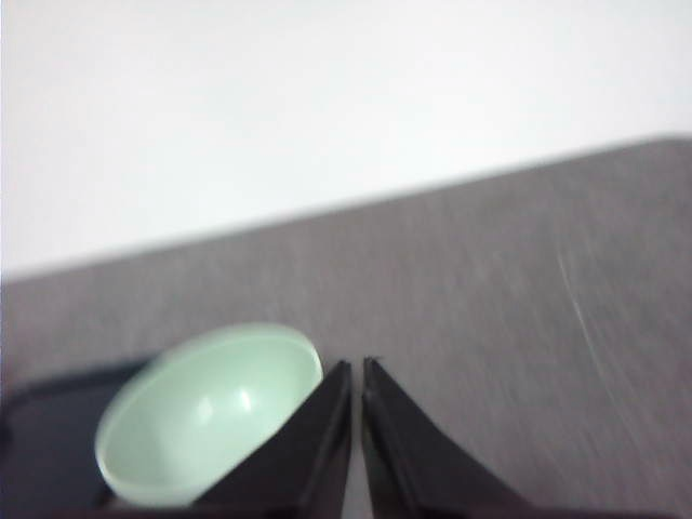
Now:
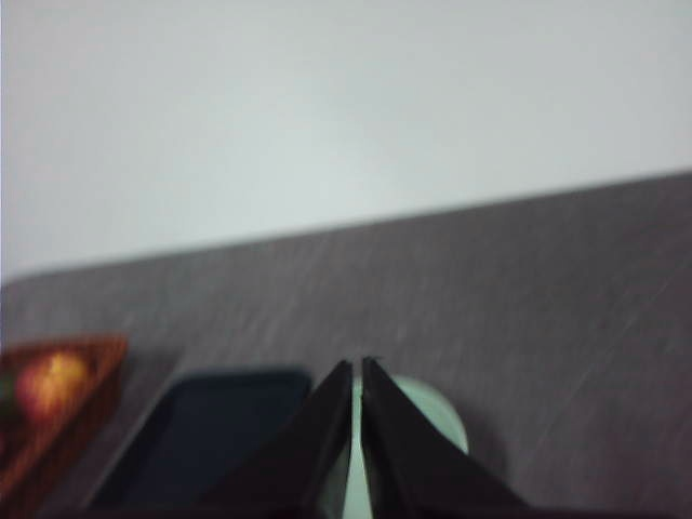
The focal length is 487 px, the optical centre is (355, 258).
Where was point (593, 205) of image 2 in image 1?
[450, 199]
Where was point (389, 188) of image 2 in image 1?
[265, 195]
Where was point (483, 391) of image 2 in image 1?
[351, 346]
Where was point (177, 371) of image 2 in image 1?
[21, 379]
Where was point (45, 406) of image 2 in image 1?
out of view
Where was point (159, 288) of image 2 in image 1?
[8, 309]
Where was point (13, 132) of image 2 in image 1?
out of view
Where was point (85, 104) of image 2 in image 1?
out of view
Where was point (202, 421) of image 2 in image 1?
[46, 418]
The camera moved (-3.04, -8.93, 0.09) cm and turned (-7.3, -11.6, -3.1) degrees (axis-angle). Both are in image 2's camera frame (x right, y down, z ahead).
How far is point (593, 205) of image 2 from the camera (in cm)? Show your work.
Match in image 1: (450, 199)
Lens distortion: small
Without the rotation = (450, 199) rotated by (7.3, 11.6, 3.1) degrees = (567, 137)
Parallax in y = 137 − 205 = -68 px
Pixels from centre = 137 − 258 = -121 px
Depth = (focal length × move down − pixels from centre × move ahead) / parallax = (487 × (-8.93) − (-121) × 0.09) / (-68) = (-4348.91 − (-10.89)) / (-68) = -4338.02 / (-68) = 63.8 cm
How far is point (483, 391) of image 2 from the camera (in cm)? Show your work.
Match in image 1: (351, 346)
Lens distortion: small
Without the rotation = (351, 346) rotated by (7.3, 11.6, 3.1) degrees = (447, 286)
Parallax in y = 286 − 391 = -105 px
Pixels from centre = 286 − 258 = 28 px
Depth = (focal length × move down − pixels from centre × move ahead) / parallax = (487 × (-8.93) − 28 × 0.09) / (-105) = (-4348.91 − 2.52) / (-105) = -4351.43 / (-105) = 41.4 cm
